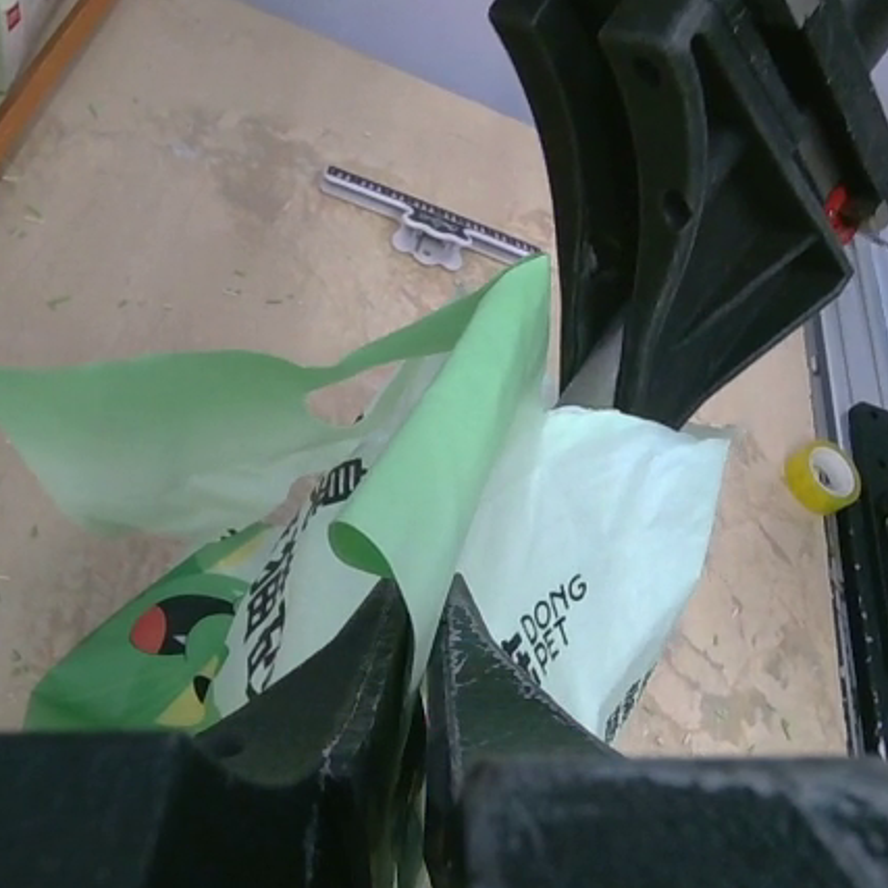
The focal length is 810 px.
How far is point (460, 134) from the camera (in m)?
0.571
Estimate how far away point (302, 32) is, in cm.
55.8
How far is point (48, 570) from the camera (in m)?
0.340
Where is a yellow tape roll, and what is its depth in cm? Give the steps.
Position in the image: (822, 479)
Edges: (804, 448), (841, 509)
Size in the image = sqrt((841 - 804)^2 + (509 - 448)^2) = 71 px
True size ≈ 4.5 cm
Depth = focal length * true size / size in the image = 810 * 4.5 / 71 = 51.3 cm
